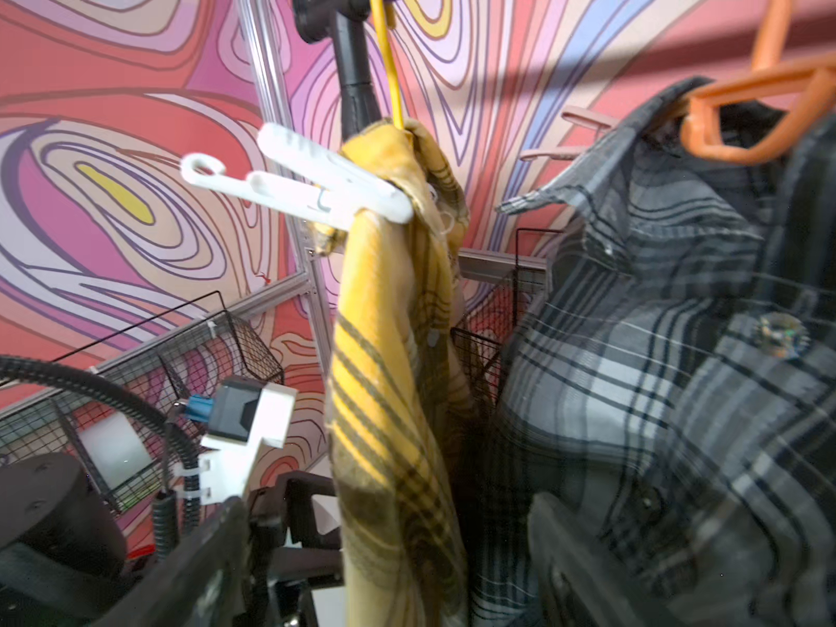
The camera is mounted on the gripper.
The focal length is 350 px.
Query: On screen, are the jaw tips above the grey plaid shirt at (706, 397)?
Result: No.
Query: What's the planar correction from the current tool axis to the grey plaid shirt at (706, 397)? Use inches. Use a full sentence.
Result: To aim the arm at the grey plaid shirt, jog it 4.3 inches right and 0.2 inches up.
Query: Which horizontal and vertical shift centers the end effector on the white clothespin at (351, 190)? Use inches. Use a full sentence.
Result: The sideways and vertical offset from the gripper's axis to the white clothespin at (351, 190) is 0.8 inches left and 2.7 inches up.
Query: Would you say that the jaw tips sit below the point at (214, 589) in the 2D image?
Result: No.
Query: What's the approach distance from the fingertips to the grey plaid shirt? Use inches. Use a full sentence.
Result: Measured along the approach axis, the fingertips are short of the grey plaid shirt by 1.6 inches.
